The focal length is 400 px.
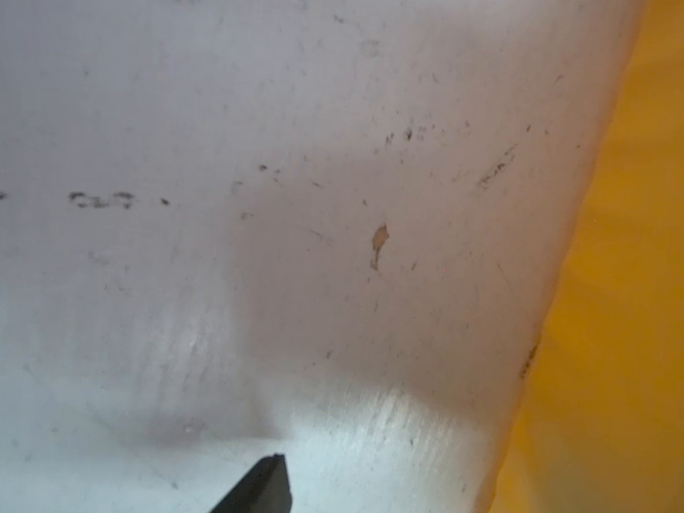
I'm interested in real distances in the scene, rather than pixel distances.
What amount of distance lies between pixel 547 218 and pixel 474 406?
5.5 centimetres

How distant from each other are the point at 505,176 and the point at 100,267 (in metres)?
0.095

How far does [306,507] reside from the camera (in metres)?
0.119

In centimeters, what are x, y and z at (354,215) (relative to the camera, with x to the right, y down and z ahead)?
(0.4, -0.9, 9.9)

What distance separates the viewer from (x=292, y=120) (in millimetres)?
94

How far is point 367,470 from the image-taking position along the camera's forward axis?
0.384 ft

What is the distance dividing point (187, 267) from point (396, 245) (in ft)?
0.159

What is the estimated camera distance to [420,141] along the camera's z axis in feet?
0.310

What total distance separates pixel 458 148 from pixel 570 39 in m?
0.037

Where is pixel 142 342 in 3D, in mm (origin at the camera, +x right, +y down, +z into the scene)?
(-45, 19, 106)

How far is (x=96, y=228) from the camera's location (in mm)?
100

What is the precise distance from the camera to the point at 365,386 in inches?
4.35

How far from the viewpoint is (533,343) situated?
10.9cm

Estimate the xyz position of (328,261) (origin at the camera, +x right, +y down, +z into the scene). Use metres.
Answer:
(-0.002, 0.001, 0.102)

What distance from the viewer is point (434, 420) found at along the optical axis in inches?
4.49

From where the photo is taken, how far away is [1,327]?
10.5cm

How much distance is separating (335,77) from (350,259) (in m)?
0.039

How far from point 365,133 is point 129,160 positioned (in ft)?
0.163
